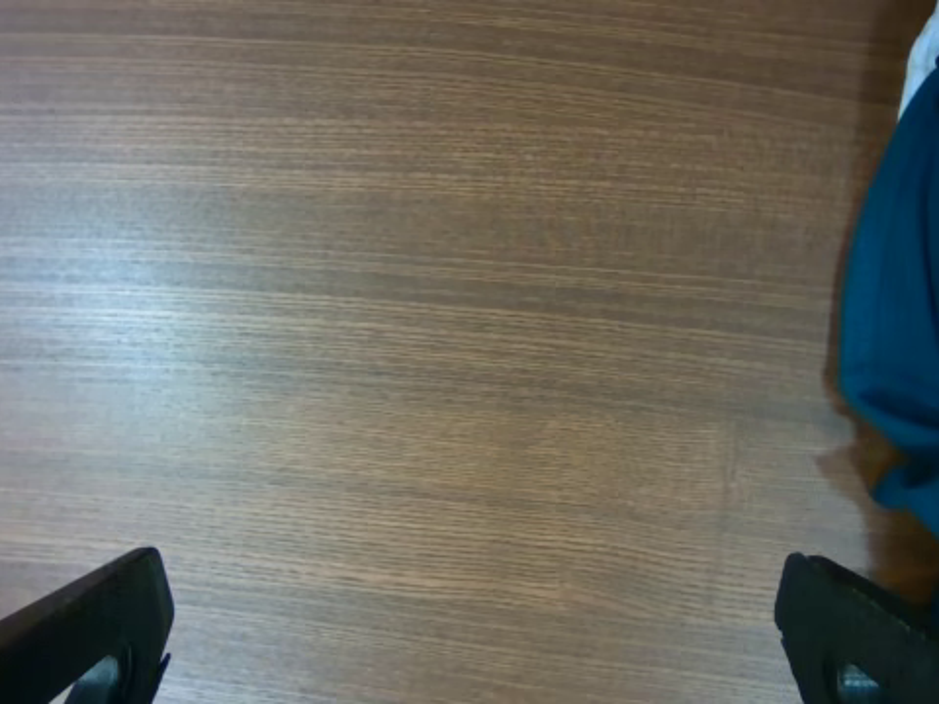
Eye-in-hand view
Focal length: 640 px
Lining my fingers up with the fabric near column 908, row 384 takes a sideways move of 20 centimetres right.
Moving straight along its axis, the tool tip reaches the level of the fabric near column 908, row 384 after 19 centimetres.
